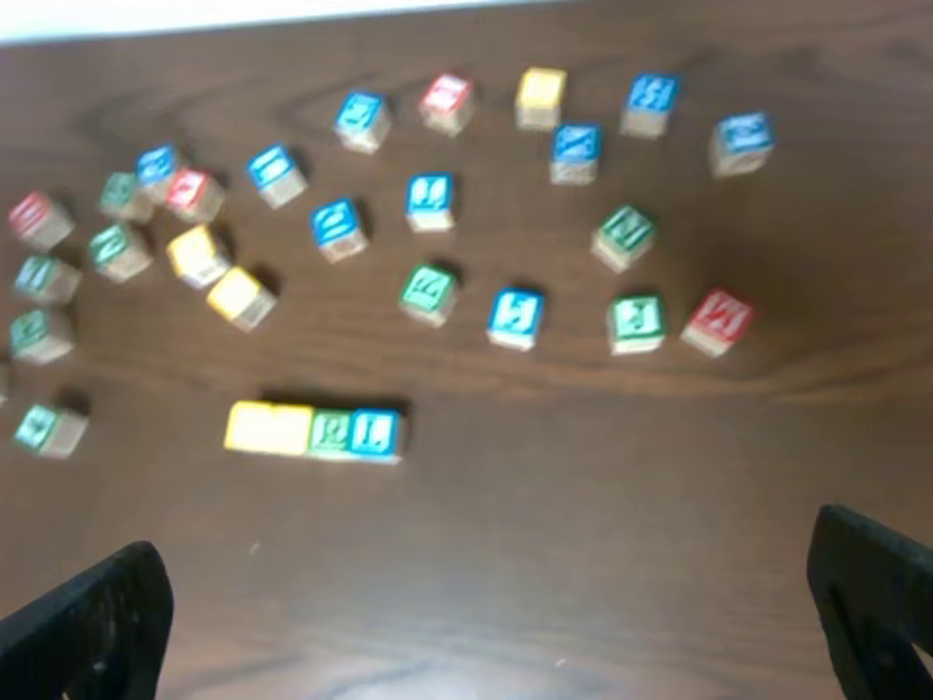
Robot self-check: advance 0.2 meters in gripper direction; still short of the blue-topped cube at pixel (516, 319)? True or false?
True
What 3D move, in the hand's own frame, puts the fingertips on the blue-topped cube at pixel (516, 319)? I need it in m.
You'd move 0.030 meters right, 0.092 meters down and 0.330 meters forward.
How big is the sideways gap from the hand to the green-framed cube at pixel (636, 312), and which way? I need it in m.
Around 0.110 meters right.
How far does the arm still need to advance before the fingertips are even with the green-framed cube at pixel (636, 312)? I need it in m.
0.322 meters or so.
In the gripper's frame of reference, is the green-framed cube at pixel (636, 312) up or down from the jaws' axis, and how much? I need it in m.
Shift 0.082 meters down.
